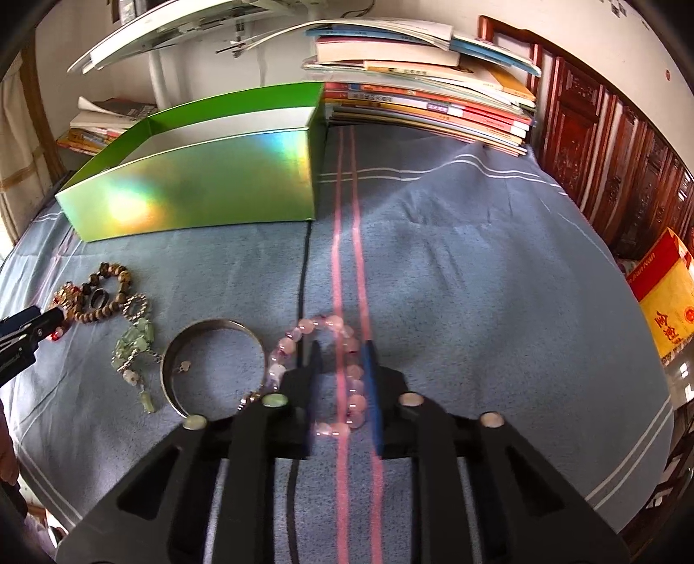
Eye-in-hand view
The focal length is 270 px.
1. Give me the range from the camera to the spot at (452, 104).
It's roughly 10.9 inches from the lens.
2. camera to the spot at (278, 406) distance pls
Somewhere near 2.9 inches.
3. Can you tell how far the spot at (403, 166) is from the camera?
Roughly 9.6 inches.
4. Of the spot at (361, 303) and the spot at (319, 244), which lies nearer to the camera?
The spot at (361, 303), I think.
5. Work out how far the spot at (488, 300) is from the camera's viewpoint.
Roughly 5.9 inches from the viewpoint.
